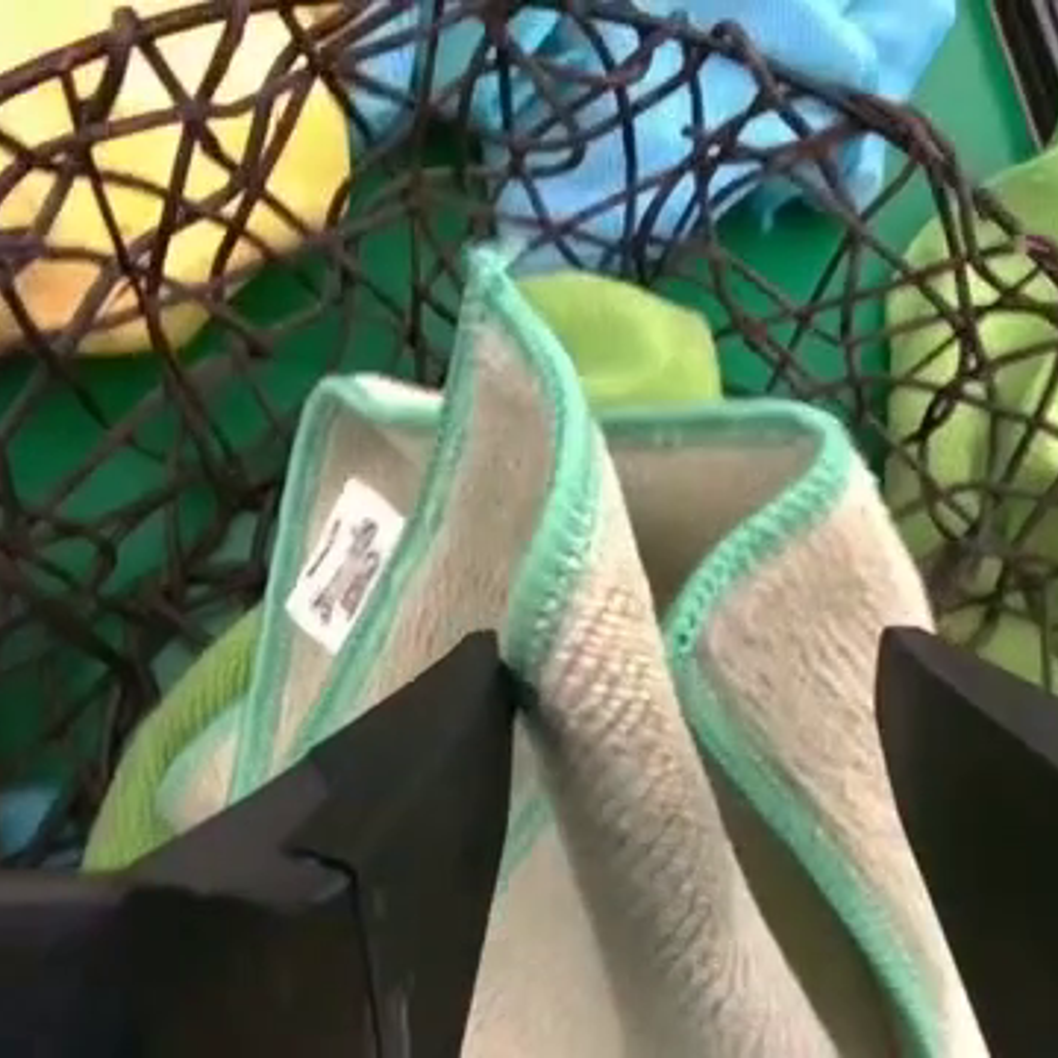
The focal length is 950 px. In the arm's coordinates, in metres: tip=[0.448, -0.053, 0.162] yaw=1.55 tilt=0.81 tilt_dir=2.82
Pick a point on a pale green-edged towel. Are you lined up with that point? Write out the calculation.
Pale green-edged towel: pixel (633, 636)
Where the gripper would land if lowered straight down: (690, 691)
Gap right in the picture ≈ -0.010 m
Gap up in the picture ≈ 0.003 m
Picture right, in the arm's axes = (cos(yaw), sin(yaw)) = (cos(1.55), sin(1.55)) = (0.021, 1.000)
Picture up, in the arm's axes = (-sin(yaw), cos(yaw)) = (-1.000, 0.021)
Move = gap right × picture right + gap up × picture up = -0.010 × (0.021, 1.000) + 0.003 × (-1.000, 0.021) = (-0.003, -0.010) m
New position = tip + move = (0.448, -0.053) + (-0.003, -0.010) = (0.445, -0.063) m
Length of the move = √((-0.003)² + (-0.010)²) = 0.010 m
Lined up (within 0.02 m)? 0.010 < 0.02, so yes
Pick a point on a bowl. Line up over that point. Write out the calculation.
Bowl: pixel (13, 239)
Where the gripper would land if lowered straight down: (690, 691)
Gap right in the picture ≈ -0.107 m
Gap up in the picture ≈ 0.094 m
Picture right, in the arm's axes = (cos(yaw), sin(yaw)) = (cos(1.55), sin(1.55)) = (0.021, 1.000)
Picture up, in the arm's axes = (-sin(yaw), cos(yaw)) = (-1.000, 0.021)
Move = gap right × picture right + gap up × picture up = -0.107 × (0.021, 1.000) + 0.094 × (-1.000, 0.021) = (-0.096, -0.105) m
New position = tip + move = (0.448, -0.053) + (-0.096, -0.105) = (0.352, -0.158) m
Length of the move = √((-0.096)² + (-0.105)²) = 0.142 m
Already lined up (within 0.02 m)? 0.142 ≥ 0.02, so no
